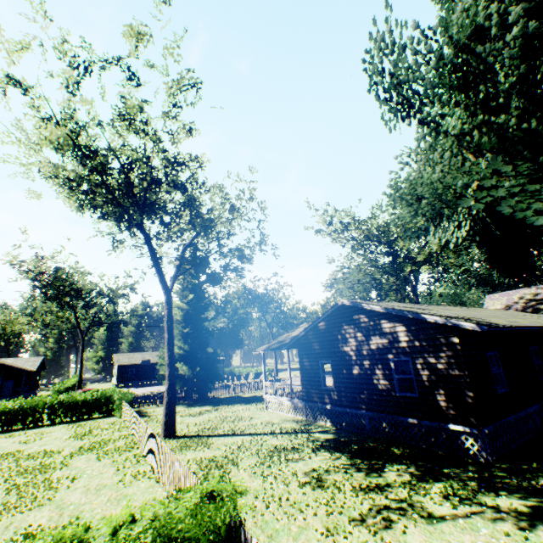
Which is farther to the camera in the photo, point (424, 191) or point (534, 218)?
point (424, 191)

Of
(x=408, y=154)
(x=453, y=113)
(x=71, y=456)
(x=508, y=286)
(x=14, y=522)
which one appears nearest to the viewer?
(x=14, y=522)

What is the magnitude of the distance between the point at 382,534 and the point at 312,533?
62.0 inches

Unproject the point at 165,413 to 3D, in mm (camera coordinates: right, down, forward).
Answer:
(-6052, 8142, 15555)

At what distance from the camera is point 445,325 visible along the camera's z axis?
427 inches

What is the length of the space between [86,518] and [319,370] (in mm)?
12170

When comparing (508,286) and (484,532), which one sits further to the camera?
(508,286)

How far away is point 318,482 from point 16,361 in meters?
58.7

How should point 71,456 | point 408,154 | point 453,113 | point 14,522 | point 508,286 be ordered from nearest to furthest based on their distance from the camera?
point 14,522, point 453,113, point 71,456, point 408,154, point 508,286

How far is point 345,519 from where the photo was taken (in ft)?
22.3

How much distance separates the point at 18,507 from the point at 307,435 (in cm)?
1118

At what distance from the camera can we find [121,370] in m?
53.4

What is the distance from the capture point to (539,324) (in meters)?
12.5

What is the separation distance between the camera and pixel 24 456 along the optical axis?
45.4 feet

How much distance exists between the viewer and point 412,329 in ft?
39.2

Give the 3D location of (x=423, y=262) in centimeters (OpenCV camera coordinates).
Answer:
(1778, -104, 3170)

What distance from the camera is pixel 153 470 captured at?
1050 centimetres

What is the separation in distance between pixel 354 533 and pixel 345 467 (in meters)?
3.82

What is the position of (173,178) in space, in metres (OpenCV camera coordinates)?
(-5.02, -4.76, 13.92)

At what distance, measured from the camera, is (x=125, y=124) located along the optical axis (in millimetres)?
14086

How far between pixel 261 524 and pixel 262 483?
234cm

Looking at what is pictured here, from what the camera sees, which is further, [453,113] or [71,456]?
[71,456]

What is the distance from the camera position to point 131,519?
4.30 metres
